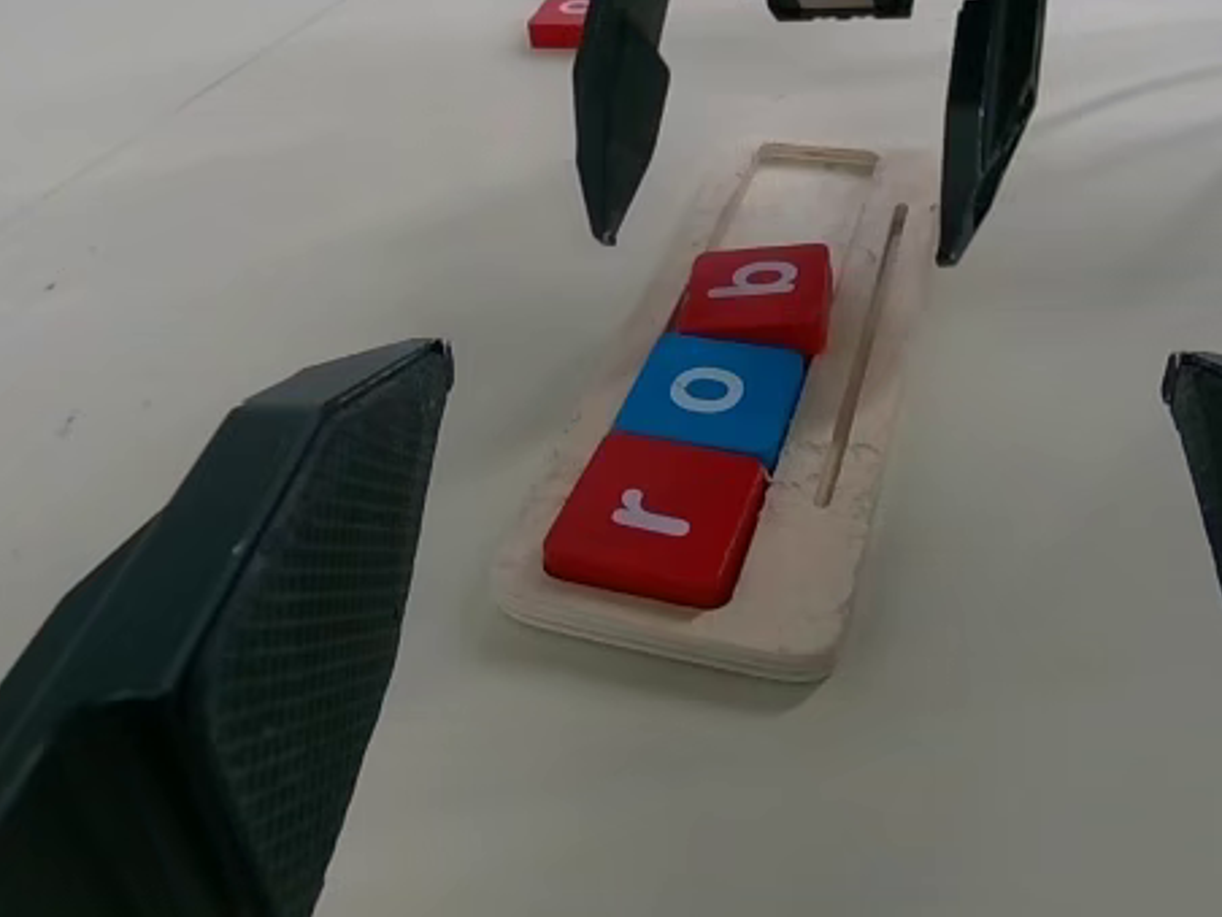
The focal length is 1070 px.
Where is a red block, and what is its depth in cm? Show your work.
Position in the image: (661, 515)
Opposite edges: (567, 501), (750, 538)
Size in pixels = sqrt((750 - 567)**2 + (538 - 501)**2) = 187 px
Physical size ~ 3.1 cm
Depth = focal length * physical size / size in pixels = 1070 * 3.1 / 187 = 17.7 cm
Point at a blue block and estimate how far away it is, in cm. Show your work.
Position in the image: (701, 393)
Opposite edges: (638, 375), (791, 413)
Size in pixels = sqrt((791 - 638)**2 + (413 - 375)**2) = 158 px
Physical size ~ 3.0 cm
Depth = focal length * physical size / size in pixels = 1070 * 3.0 / 158 = 20.3 cm
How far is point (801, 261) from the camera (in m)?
0.23
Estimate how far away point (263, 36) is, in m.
0.40
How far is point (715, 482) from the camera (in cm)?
17.8
